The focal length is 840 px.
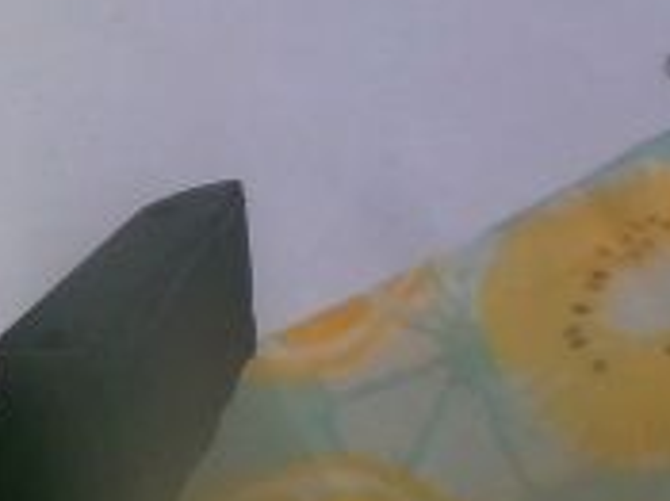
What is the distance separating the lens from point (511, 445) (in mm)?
112

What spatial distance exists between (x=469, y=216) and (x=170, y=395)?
77mm

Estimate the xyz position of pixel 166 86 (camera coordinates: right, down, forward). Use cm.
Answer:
(-3.3, -3.4, 17.4)

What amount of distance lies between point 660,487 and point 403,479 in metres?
0.034

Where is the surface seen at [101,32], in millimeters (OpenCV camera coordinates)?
(-49, -47, 186)

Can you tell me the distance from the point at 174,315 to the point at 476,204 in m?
0.077

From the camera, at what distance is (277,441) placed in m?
0.108

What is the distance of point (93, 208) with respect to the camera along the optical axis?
0.531 ft

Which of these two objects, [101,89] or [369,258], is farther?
[101,89]

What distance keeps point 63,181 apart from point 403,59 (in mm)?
69

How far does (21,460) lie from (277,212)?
0.087 m

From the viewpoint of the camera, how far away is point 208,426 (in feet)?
0.301

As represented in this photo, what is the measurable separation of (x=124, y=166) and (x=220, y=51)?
32mm

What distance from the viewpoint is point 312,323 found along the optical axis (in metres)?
0.126

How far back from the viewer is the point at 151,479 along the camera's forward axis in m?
0.078

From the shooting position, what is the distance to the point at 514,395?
0.115 metres

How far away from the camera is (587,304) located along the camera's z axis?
118 mm

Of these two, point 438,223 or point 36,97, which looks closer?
point 438,223

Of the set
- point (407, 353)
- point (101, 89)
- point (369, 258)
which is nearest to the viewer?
point (407, 353)

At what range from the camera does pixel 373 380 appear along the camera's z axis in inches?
4.73

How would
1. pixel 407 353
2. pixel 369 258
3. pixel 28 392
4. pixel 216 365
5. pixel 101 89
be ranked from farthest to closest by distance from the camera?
pixel 101 89, pixel 369 258, pixel 407 353, pixel 216 365, pixel 28 392

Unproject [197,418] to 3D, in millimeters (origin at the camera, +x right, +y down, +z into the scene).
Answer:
(-13, 16, 88)

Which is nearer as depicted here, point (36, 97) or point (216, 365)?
point (216, 365)
